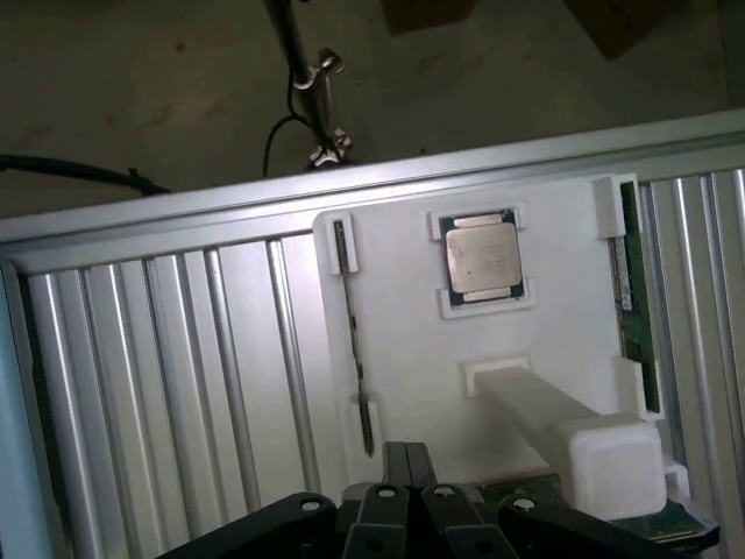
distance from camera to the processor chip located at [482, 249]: 269 millimetres.
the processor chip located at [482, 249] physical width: 42 millimetres.
